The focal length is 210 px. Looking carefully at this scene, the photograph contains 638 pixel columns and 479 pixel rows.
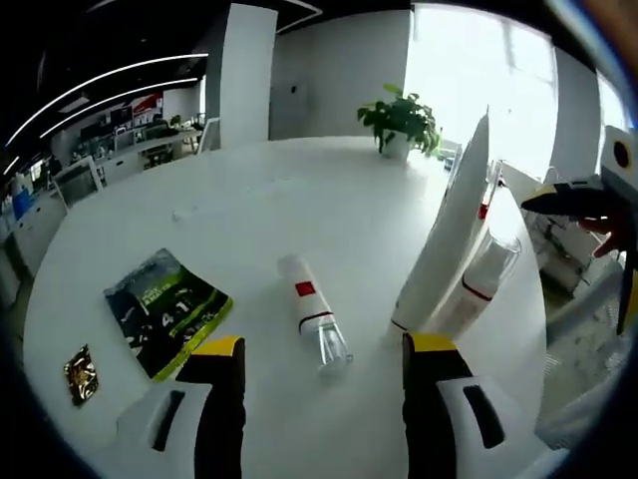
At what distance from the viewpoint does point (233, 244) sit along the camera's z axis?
0.27 m

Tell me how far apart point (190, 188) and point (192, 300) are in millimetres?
365

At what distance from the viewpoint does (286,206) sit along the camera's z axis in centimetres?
37.0

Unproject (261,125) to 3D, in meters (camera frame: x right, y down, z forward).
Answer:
(-0.840, -1.552, 2.493)

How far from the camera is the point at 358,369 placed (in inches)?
5.73

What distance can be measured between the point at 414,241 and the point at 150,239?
42.0cm

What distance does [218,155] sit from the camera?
73.2 cm

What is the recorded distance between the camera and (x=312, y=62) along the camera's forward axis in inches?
89.10

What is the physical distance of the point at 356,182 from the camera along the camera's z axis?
513 millimetres

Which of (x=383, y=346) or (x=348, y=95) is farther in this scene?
(x=348, y=95)

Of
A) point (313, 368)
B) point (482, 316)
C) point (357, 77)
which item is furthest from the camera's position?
point (357, 77)

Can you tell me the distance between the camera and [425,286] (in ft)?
0.39

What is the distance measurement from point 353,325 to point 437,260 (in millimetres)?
108

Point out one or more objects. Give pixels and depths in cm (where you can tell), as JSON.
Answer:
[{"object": "round white worktop", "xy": [248, 200], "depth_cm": 38.4}, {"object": "short white bottle", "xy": [476, 295], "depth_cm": 11.3}, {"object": "small clear bottle", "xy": [312, 323]}, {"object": "small gold sachet", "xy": [80, 371]}, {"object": "tall white tube", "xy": [445, 232], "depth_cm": 9.6}, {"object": "red collar", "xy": [485, 206], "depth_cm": 12.4}]

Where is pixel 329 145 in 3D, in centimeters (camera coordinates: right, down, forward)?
(3.1, -47.1, 98.6)

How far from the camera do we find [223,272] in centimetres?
22.2

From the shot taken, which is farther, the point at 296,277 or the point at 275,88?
the point at 275,88

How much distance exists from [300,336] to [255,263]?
0.357ft
